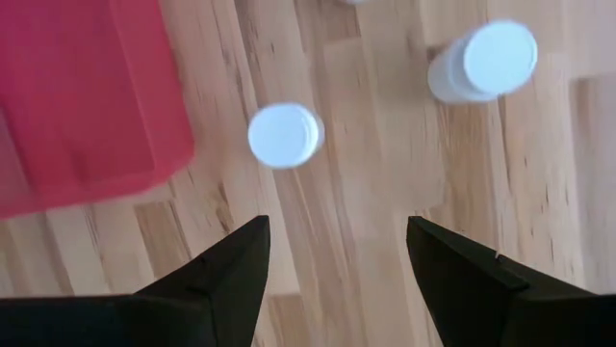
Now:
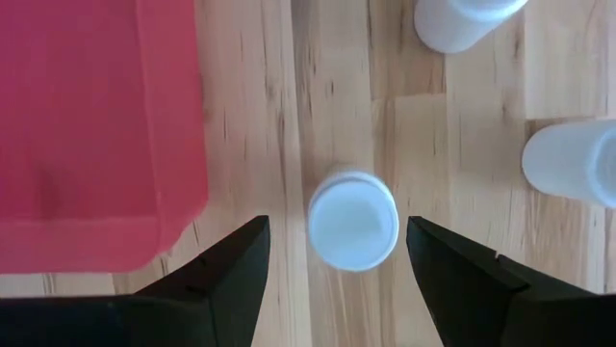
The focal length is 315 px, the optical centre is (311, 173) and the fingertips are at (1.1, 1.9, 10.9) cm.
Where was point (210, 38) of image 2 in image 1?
[175, 25]
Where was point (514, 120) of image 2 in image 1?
[417, 47]
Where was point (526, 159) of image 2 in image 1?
[431, 79]
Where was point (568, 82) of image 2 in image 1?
[455, 10]
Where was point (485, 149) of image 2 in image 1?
[398, 76]
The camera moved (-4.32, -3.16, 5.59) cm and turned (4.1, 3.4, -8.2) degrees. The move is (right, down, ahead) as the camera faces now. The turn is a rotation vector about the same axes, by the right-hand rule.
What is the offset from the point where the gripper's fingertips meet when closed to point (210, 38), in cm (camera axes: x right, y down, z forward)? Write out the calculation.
In image 1: (175, 25)
Lens distortion: small
Corrected for the turn = (175, 25) rotated by (-4.1, -3.4, 8.2) degrees = (178, 29)
Shift in x = 178 - 210 = -32 px
Pixels from centre = 178 - 311 = -133 px
Depth = (focal length * move right - pixels from centre * move ahead) / shift = (315 * (-4.32) - (-133) * 5.59) / (-32) = (-1360.8 - (-743.47)) / (-32) = -617.33 / (-32) = 19.3 cm
Right of the camera: about -6.3 cm
Down from the camera: about -8.4 cm
Offset = (right, down, depth) - fingertips = (-6.3, -8.4, 19.3) - (1.1, 1.9, 10.9) = (-7.4, -10.3, 8.4) cm
Between the fingers? no
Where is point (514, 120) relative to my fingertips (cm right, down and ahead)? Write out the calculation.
In image 1: (417, 47)
Lens distortion: small
Corrected for the turn = (417, 47) rotated by (-4.1, -3.4, 8.2) degrees = (409, 89)
Shift in x = 409 - 514 = -105 px
Pixels from centre = 409 - 311 = 98 px
Depth = (focal length * move right - pixels from centre * move ahead) / shift = (315 * (-4.32) - 98 * 5.59) / (-105) = (-1360.8 - 547.82) / (-105) = -1908.62 / (-105) = 18.2 cm
Right of the camera: about 11.9 cm
Down from the camera: about -3.1 cm
Offset = (right, down, depth) - fingertips = (11.9, -3.1, 18.2) - (1.1, 1.9, 10.9) = (10.8, -5.0, 7.3) cm
Between the fingers? no
